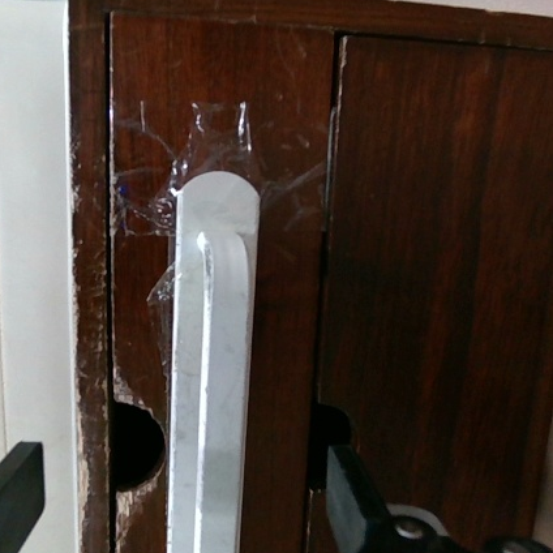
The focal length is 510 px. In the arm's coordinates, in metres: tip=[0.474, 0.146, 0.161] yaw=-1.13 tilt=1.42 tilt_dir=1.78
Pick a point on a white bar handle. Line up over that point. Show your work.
White bar handle: at (210, 390)
Where the gripper would land: (214, 427)
Offset right in the picture ≈ 0.001 m
Offset up in the picture ≈ 0.012 m
Picture right, in the arm's axes = (cos(yaw), sin(yaw)) = (cos(-1.13), sin(-1.13)) = (0.427, -0.904)
Picture up, in the arm's axes = (-sin(yaw), cos(yaw)) = (0.904, 0.427)
Move = offset right · picture right + offset up · picture up = 0.001 · (0.427, -0.904) + 0.012 · (0.904, 0.427) = (0.011, 0.004) m
Target = tip + move = (0.474, 0.146) + (0.011, 0.004) = (0.485, 0.150) m
Distance to move = √(0.011² + 0.004²) = 0.012 m
Already lined up (within 0.02 m)? 0.012 < 0.02, so yes
